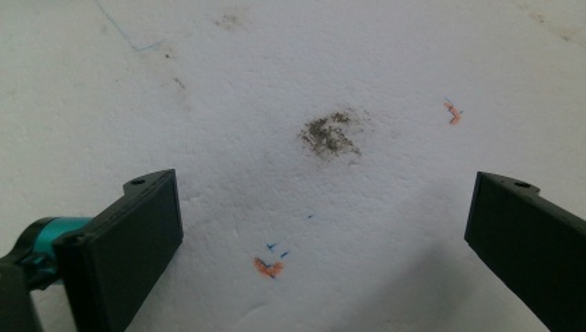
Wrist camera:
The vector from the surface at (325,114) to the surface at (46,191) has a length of 10.4cm.
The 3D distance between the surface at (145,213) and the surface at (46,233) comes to 2.0cm.
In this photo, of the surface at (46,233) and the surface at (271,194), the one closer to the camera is the surface at (46,233).
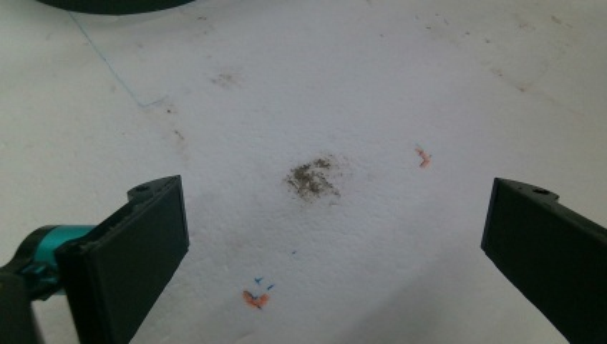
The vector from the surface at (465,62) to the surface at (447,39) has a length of 2.3cm.
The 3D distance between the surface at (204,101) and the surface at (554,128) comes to 19.2cm.
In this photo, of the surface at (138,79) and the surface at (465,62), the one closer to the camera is the surface at (138,79).
